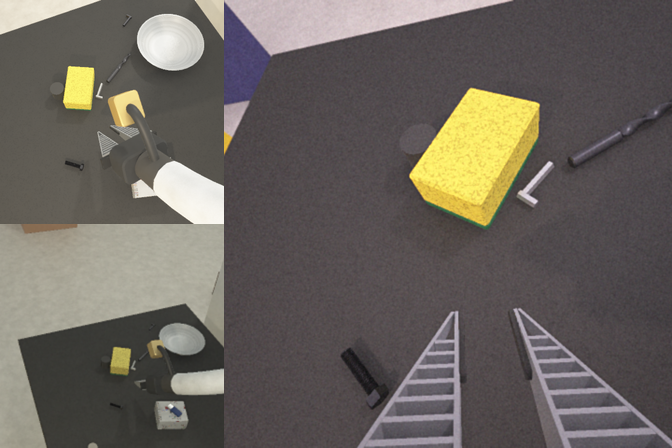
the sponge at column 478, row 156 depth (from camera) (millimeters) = 182
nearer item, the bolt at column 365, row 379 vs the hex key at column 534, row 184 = bolt
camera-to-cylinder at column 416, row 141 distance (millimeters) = 214
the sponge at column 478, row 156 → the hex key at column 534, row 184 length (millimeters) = 49
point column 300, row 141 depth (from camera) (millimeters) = 296
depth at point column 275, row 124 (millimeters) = 320
